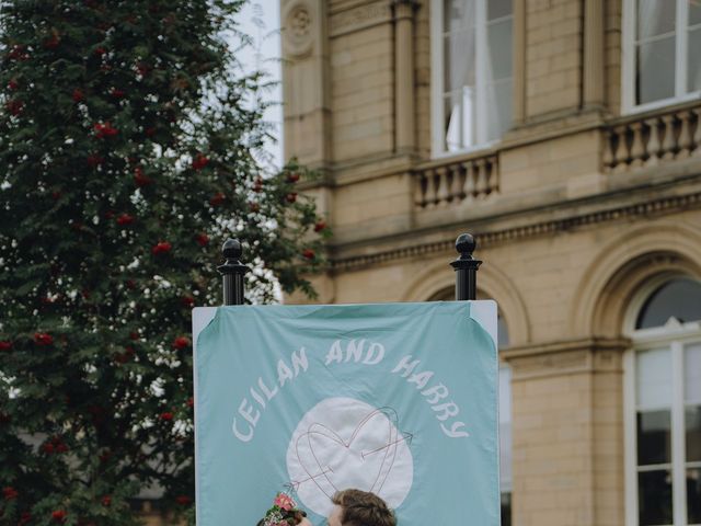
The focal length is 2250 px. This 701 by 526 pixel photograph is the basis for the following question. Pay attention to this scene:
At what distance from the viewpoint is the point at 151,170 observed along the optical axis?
774 inches

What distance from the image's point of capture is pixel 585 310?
78.4ft

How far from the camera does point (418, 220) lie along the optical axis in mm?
27009

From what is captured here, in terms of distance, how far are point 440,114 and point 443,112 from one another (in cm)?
4

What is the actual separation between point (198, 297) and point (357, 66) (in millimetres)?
8853

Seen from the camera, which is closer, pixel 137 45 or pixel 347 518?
pixel 347 518

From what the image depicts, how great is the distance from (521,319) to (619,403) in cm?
153

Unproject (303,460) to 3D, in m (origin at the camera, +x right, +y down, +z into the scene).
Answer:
(-0.24, 1.00, 11.40)

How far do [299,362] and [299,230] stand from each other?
1042cm

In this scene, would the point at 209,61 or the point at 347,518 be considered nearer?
the point at 347,518

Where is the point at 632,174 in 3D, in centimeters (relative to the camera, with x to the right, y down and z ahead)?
(299, -93, 2380)

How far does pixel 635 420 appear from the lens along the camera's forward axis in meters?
23.8

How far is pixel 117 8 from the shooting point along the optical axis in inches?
811

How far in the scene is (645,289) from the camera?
23.9 meters

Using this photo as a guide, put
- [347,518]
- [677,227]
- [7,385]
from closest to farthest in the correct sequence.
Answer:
[347,518] < [7,385] < [677,227]

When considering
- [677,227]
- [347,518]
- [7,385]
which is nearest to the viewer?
[347,518]

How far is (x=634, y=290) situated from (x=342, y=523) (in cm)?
1311

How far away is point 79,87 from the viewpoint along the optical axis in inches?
790

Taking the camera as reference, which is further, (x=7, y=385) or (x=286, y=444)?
(x=7, y=385)

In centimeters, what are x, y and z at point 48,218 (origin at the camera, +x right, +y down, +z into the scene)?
(-264, -39, 1966)

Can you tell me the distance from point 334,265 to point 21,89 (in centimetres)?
831

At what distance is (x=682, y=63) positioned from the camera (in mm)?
23800

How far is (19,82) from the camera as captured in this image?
19.9 metres
